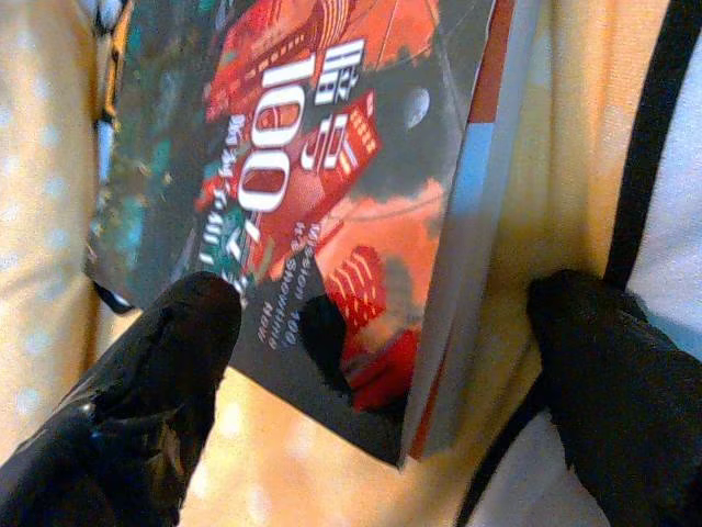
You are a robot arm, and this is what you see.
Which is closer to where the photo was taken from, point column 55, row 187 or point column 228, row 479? Point column 228, row 479.
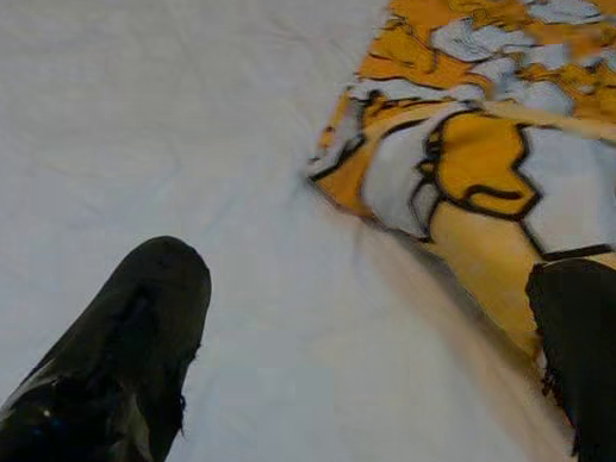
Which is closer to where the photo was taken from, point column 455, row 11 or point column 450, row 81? Point column 450, row 81.
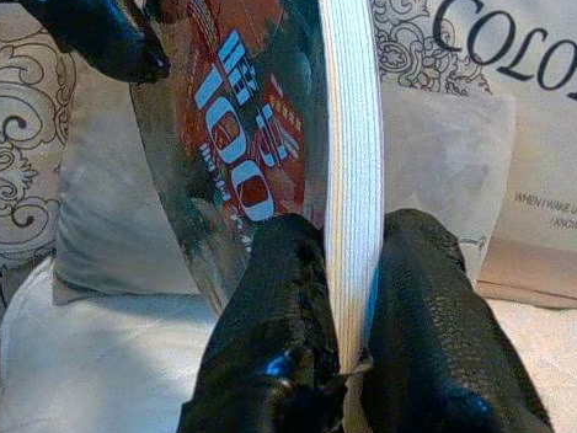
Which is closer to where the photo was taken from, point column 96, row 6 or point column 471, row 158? Point column 96, row 6.
